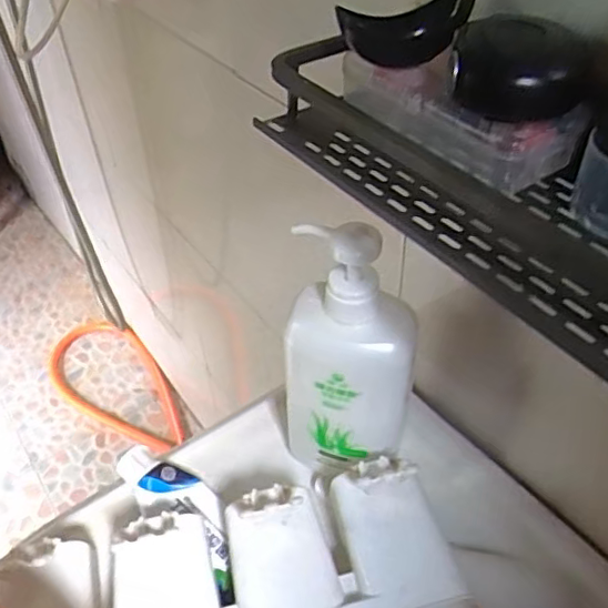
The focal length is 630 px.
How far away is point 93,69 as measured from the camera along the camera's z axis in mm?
1012

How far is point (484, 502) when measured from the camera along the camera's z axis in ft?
1.570

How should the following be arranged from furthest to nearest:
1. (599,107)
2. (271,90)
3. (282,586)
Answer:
(271,90)
(282,586)
(599,107)

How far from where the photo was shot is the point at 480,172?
0.298m

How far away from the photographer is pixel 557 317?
24.4 cm

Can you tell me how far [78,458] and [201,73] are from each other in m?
1.072

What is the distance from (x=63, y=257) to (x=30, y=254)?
135 mm

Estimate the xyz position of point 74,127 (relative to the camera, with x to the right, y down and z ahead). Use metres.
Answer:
(-0.494, -0.382, 1.365)

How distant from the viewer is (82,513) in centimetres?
49.5

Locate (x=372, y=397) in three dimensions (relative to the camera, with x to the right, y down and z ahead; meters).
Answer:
(0.046, 0.063, 0.428)

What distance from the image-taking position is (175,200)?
1.079 m

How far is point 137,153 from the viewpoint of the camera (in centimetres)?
105.5

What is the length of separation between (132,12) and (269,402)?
52.0cm

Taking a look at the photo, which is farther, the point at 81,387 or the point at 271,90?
the point at 81,387

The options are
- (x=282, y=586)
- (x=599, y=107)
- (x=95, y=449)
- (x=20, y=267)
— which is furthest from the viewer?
(x=20, y=267)

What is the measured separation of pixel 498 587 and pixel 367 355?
0.192 metres

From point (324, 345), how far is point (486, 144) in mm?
171

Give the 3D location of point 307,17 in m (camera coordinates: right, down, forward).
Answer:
(0.004, -0.261, 0.575)

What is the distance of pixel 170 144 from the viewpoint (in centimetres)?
94.5

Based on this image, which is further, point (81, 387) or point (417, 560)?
point (81, 387)

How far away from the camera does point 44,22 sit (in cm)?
109.7

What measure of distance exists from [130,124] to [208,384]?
2.453 feet

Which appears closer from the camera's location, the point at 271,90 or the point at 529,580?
the point at 529,580
